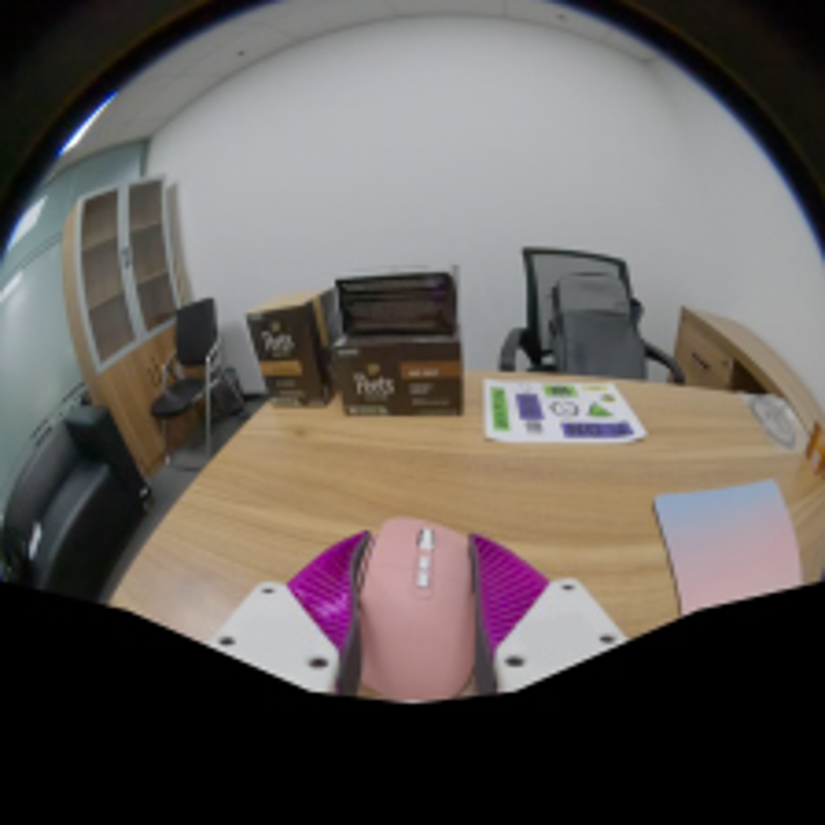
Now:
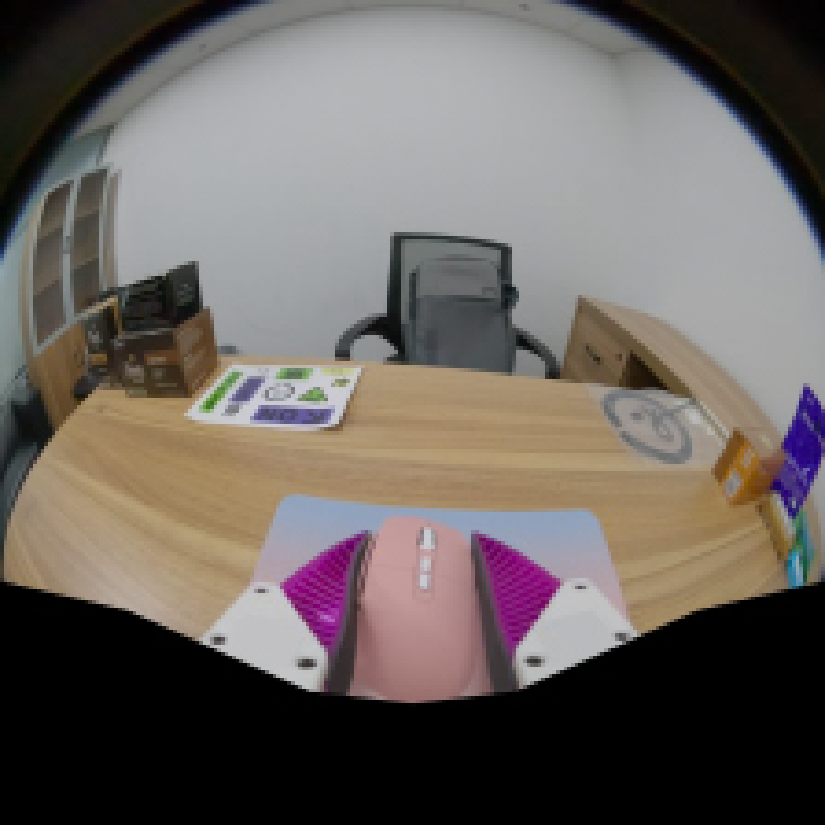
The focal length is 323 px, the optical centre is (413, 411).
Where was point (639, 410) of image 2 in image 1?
[767, 411]
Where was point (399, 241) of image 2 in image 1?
[529, 256]
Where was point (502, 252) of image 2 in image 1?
[619, 267]
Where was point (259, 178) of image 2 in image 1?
[356, 189]
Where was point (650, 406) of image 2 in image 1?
[770, 408]
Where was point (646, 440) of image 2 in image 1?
[776, 433]
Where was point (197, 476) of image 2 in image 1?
[561, 498]
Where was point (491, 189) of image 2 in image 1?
[589, 203]
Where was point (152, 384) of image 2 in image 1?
[405, 401]
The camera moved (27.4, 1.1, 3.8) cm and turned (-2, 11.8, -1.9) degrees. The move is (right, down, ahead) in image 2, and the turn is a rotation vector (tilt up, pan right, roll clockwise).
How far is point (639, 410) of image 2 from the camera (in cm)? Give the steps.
In image 1: (767, 411)
Lens distortion: too large to triangulate
Depth by eye: about 38.1 cm
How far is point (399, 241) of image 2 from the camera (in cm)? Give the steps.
In image 1: (529, 256)
Lens distortion: too large to triangulate
Depth by eye: about 101.1 cm
